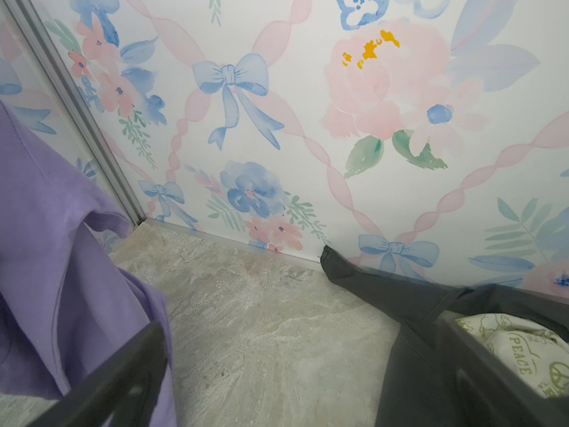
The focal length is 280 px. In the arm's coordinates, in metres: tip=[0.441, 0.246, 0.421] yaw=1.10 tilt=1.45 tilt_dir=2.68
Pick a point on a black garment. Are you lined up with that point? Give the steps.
Black garment: pixel (413, 402)
Spot straight below the gripper: below the image
Offset right in the image ~ 0.120 m
Offset up in the image ~ 0.101 m
Image right, in the arm's axes = (cos(yaw), sin(yaw)) = (cos(1.10), sin(1.10)) = (0.454, 0.891)
Image up, in the arm's axes = (-sin(yaw), cos(yaw)) = (-0.891, 0.454)
Move = offset right * image right + offset up * image up = 0.120 * (0.454, 0.891) + 0.101 * (-0.891, 0.454) = (-0.036, 0.153) m
Target = tip + move = (0.441, 0.246) + (-0.036, 0.153) = (0.405, 0.399) m
Length of the move = sqrt((-0.036)**2 + 0.153**2) = 0.157 m
Lined up (within 0.02 m)? 0.157 >= 0.02, so no
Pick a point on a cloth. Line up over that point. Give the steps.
Cloth: pixel (563, 369)
Spot straight below the gripper: below the image
Offset right in the image ~ 0.298 m
Offset up in the image ~ 0.108 m
Image right, in the arm's axes = (cos(yaw), sin(yaw)) = (cos(1.10), sin(1.10)) = (0.454, 0.891)
Image up, in the arm's axes = (-sin(yaw), cos(yaw)) = (-0.891, 0.454)
Move = offset right * image right + offset up * image up = 0.298 * (0.454, 0.891) + 0.108 * (-0.891, 0.454) = (0.039, 0.315) m
Target = tip + move = (0.441, 0.246) + (0.039, 0.315) = (0.480, 0.561) m
Length of the move = sqrt(0.039**2 + 0.315**2) = 0.317 m
Lined up already (within 0.02 m)? 0.317 >= 0.02, so no
